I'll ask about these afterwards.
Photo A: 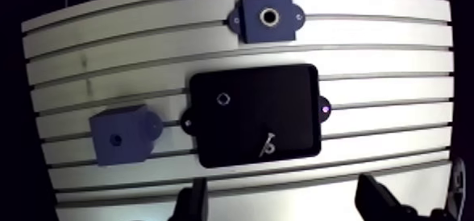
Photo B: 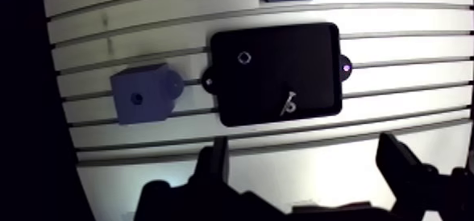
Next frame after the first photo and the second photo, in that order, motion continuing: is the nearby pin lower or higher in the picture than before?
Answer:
higher
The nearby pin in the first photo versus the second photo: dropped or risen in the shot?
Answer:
dropped
